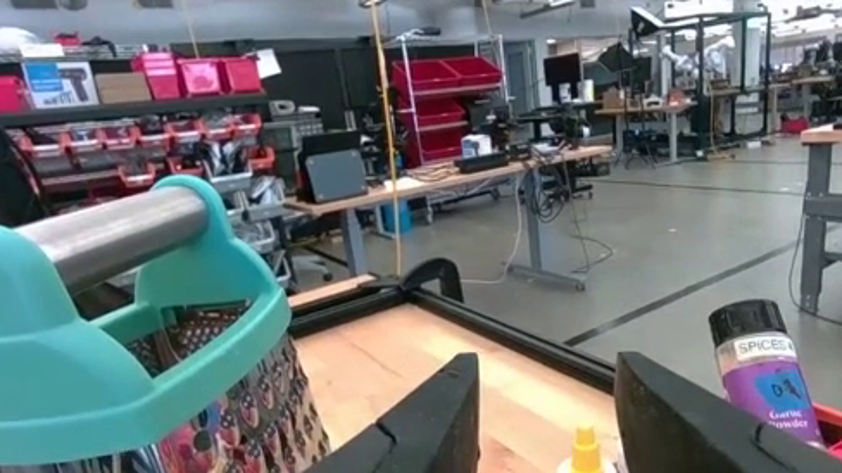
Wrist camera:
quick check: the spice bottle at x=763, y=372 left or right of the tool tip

Should be right.

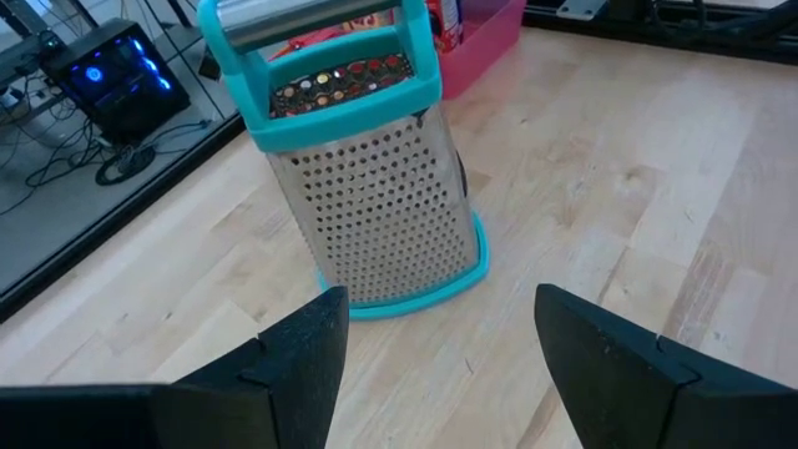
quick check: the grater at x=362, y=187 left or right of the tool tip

Should be left.

